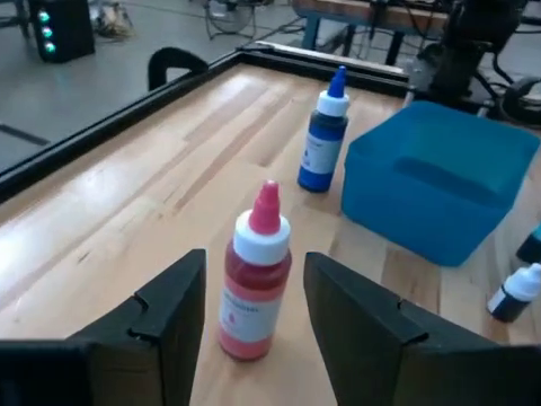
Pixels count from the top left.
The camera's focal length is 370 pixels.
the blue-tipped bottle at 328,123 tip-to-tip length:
119 mm
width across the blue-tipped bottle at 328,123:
33 mm
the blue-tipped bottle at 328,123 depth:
327 mm
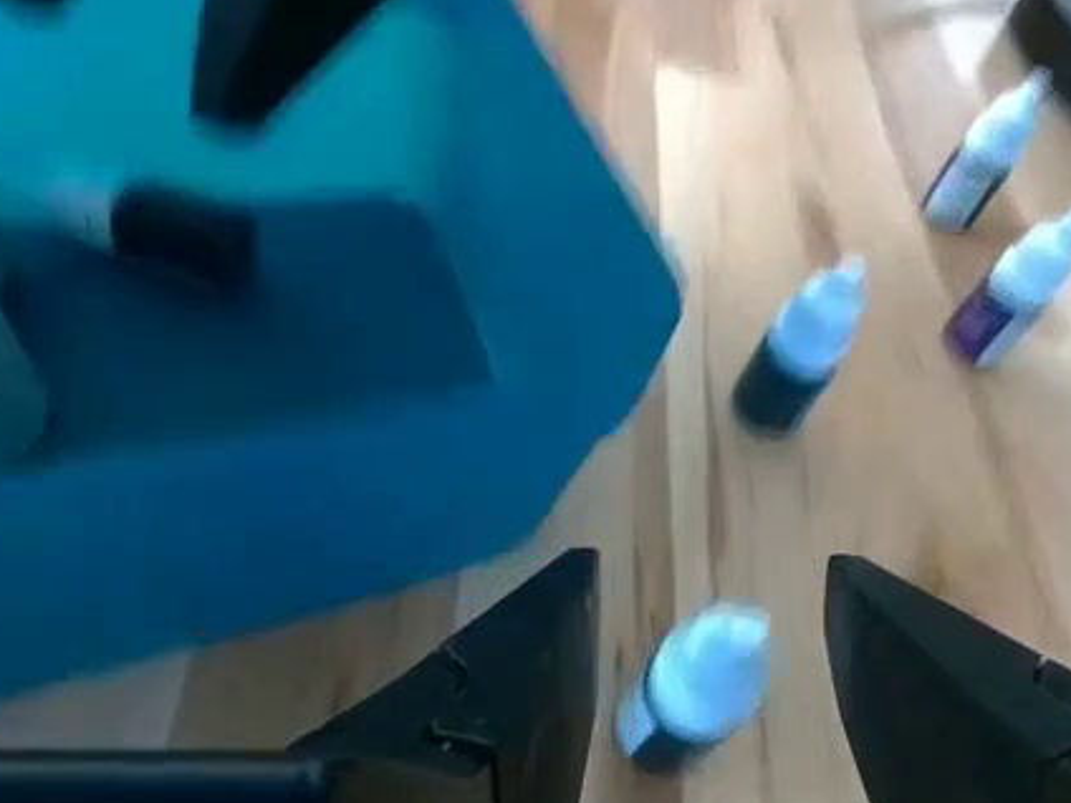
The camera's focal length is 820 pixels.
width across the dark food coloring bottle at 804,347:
16 mm
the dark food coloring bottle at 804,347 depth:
177 mm
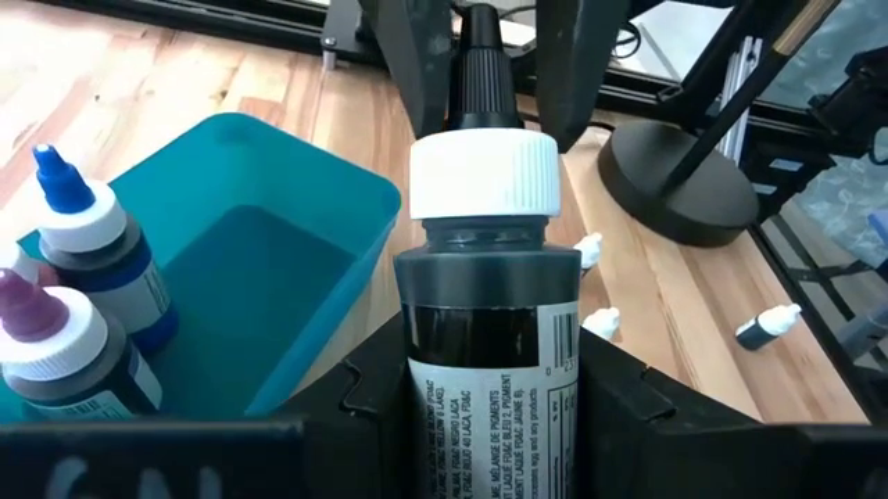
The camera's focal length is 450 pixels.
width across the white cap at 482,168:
14 mm
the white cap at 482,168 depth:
71 mm
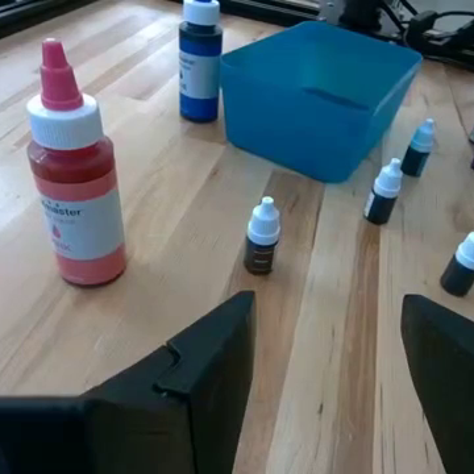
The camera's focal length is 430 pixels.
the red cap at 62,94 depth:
165 mm
